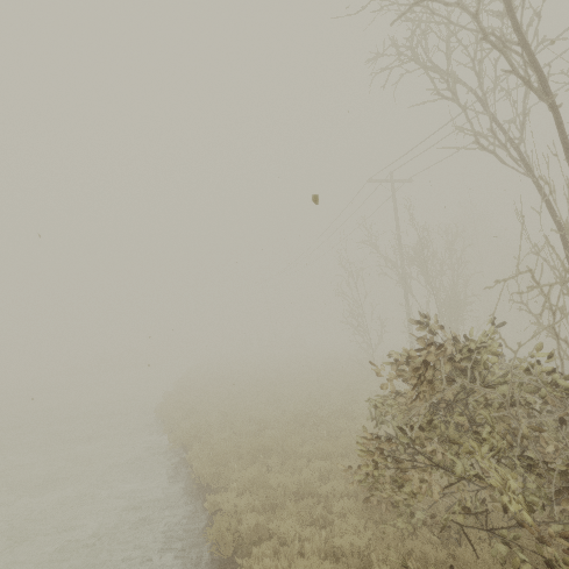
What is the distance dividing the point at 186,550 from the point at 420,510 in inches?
177

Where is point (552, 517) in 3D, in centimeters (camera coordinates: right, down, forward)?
(407, 359, 576)

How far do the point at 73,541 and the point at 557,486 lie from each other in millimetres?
9189

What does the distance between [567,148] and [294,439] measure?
9.43 m

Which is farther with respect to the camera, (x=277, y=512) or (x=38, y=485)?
(x=38, y=485)

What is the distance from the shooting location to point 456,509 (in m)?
5.12

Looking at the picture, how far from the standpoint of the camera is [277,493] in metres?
7.75

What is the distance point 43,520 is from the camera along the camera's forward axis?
29.2ft

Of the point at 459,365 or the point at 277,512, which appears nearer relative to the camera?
the point at 459,365

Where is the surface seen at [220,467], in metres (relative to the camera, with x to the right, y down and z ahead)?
(-1.77, 5.02, 9.84)

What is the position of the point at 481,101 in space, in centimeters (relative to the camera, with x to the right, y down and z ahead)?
(419, -388, 843)

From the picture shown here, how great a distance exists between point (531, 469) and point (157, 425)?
15830 millimetres

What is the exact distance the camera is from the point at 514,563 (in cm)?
446

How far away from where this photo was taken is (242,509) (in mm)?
7535

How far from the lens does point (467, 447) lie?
4.44 m

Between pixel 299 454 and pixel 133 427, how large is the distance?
35.1 feet

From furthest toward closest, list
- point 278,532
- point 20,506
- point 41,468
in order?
point 41,468
point 20,506
point 278,532

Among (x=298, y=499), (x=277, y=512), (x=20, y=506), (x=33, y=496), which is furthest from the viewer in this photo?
(x=33, y=496)

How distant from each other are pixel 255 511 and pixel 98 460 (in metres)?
8.48

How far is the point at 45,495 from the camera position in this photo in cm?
1042

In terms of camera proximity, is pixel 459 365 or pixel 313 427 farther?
pixel 313 427

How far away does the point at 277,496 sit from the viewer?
8.10 m
